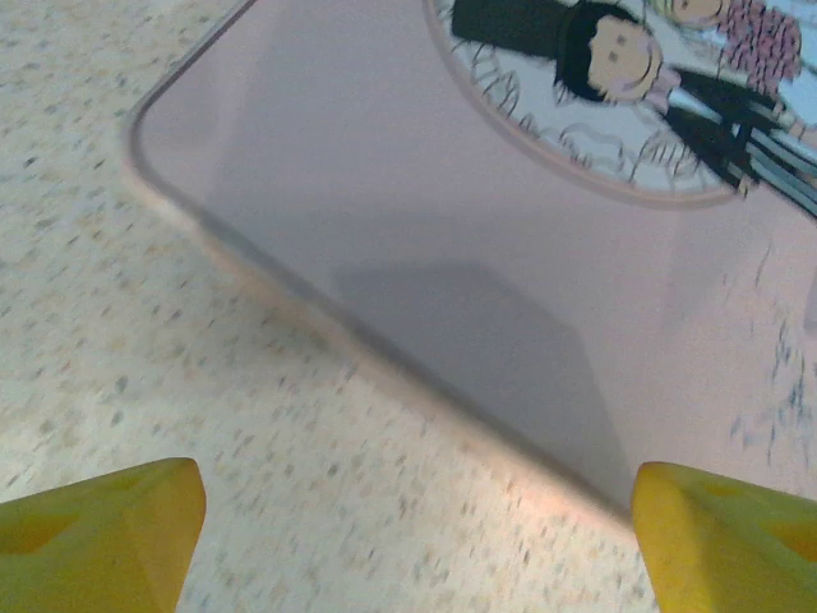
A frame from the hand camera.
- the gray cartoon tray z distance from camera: 12 cm
